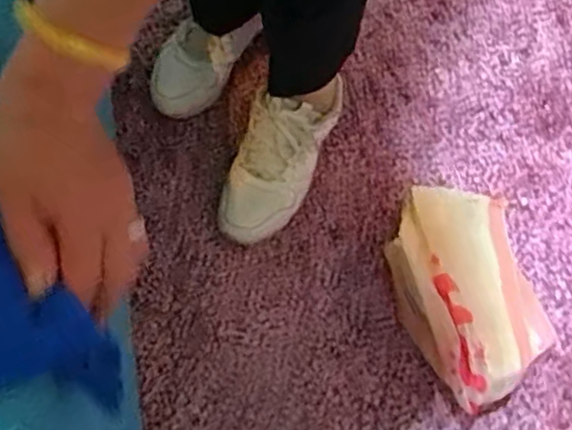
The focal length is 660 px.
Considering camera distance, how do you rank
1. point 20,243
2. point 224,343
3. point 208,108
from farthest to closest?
1. point 208,108
2. point 224,343
3. point 20,243

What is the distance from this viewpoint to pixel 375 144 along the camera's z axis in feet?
2.634

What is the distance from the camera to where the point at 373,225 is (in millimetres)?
764

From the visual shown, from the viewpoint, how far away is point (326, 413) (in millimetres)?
690

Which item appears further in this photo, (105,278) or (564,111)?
(564,111)

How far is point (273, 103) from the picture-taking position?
722 mm

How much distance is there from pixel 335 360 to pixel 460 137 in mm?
312

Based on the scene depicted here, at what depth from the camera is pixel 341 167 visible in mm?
797

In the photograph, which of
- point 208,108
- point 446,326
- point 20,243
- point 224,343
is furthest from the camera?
point 208,108

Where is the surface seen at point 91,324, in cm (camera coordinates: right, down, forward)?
(-10.6, 6.0, 36.4)

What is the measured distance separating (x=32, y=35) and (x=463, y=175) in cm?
56.7

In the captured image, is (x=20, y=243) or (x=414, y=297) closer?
(x=20, y=243)

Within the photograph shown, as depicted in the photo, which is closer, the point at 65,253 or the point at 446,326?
the point at 65,253

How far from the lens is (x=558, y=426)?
0.680 meters

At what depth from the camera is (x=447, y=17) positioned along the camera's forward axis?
2.848ft

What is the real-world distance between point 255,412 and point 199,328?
0.352ft

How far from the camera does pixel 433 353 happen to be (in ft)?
2.179

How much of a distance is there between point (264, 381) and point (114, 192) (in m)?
0.383

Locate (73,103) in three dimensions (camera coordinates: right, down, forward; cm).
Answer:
(-11.3, -5.9, 35.0)

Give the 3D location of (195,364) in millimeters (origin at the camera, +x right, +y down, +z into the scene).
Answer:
(-96, 159, 708)

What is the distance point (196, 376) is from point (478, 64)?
52.0cm

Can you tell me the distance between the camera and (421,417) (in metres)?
0.686

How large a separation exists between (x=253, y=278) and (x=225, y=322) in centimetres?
5.9
